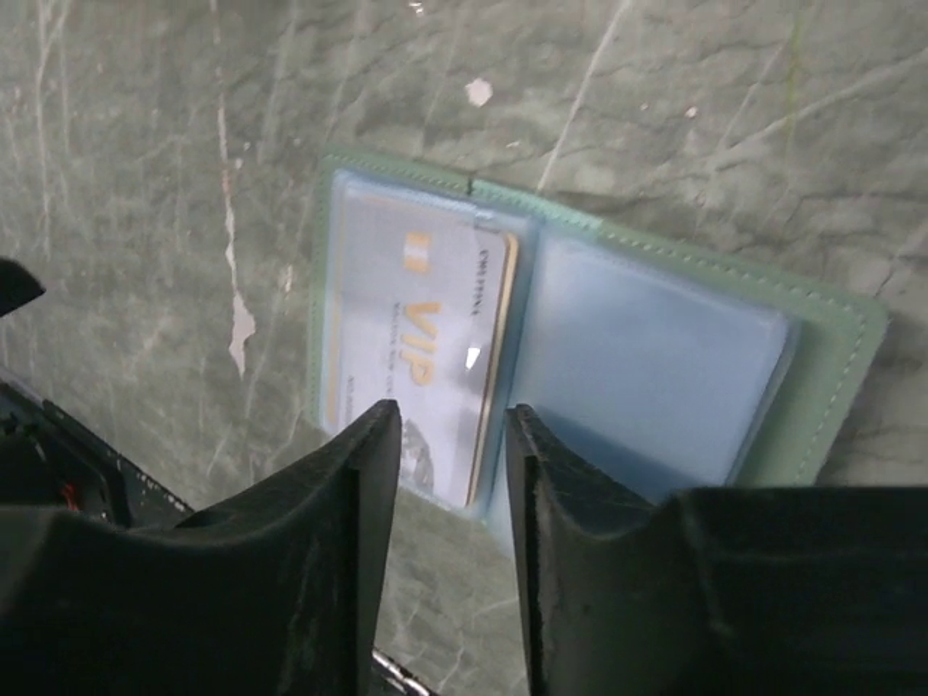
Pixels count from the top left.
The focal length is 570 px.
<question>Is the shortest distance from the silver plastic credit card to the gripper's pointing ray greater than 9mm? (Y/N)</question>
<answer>Y</answer>
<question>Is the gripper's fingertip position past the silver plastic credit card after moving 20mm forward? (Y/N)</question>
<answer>N</answer>
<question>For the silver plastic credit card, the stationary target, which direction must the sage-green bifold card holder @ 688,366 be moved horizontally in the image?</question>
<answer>left</answer>
